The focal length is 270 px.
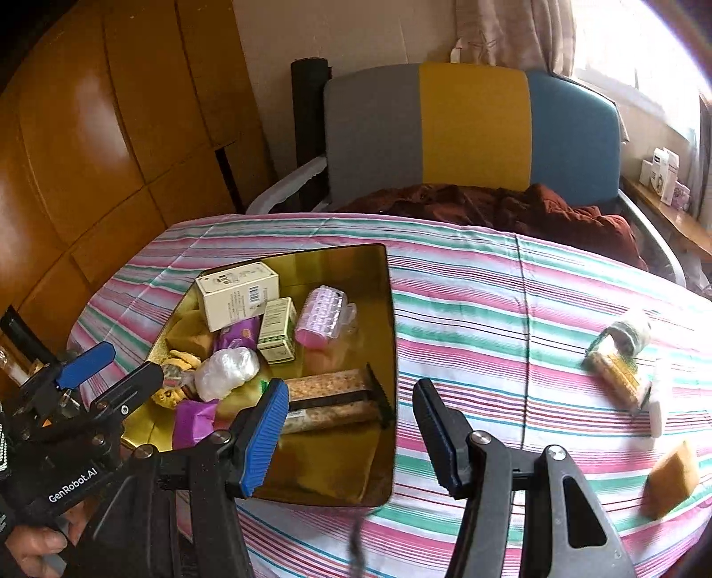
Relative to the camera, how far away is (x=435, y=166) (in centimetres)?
77.8

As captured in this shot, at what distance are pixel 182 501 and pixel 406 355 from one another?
0.27 meters

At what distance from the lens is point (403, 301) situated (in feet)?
1.03

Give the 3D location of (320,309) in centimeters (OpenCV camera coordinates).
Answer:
(-2.9, -0.1, 28.1)

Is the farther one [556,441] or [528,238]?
[528,238]

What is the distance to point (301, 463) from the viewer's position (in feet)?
0.66

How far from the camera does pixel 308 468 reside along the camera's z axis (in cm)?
19.8

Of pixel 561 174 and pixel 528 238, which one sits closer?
pixel 528 238

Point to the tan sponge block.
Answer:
(672, 478)

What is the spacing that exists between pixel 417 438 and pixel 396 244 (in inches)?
11.20

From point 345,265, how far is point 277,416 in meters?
0.26

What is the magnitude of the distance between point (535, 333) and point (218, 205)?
119.0 cm

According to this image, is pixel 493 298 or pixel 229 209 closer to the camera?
pixel 493 298

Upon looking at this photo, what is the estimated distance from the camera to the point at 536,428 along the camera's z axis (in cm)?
18.1

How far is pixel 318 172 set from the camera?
2.941 ft

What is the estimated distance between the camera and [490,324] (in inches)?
10.57

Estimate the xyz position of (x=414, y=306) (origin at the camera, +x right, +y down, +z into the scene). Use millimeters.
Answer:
(75, -5, 307)

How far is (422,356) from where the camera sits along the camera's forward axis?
0.849 ft
